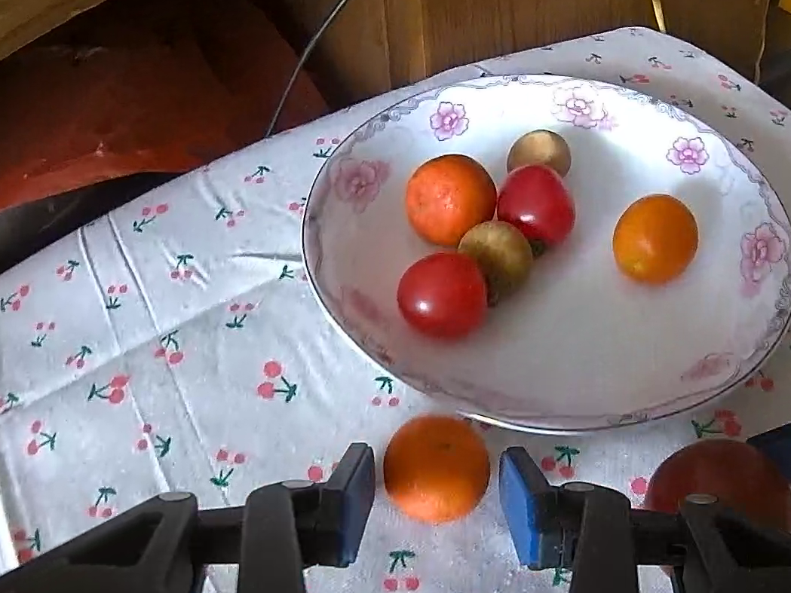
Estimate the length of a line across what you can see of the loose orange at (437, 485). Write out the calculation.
Physical size ≈ 3.1 cm
Edge pixels: (437, 414), (437, 524)
Size in the image = 524 − 414 = 110 px
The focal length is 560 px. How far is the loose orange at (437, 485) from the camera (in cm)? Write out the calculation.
Depth = focal length × physical size / size in the image = 560 × 3.1 / 110 = 15.8 cm
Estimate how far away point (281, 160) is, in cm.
24.8
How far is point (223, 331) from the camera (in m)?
0.202
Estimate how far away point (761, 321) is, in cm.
16.3
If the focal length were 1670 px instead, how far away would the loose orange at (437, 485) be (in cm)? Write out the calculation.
Depth = focal length × physical size / size in the image = 1670 × 3.1 / 110 = 47.1 cm
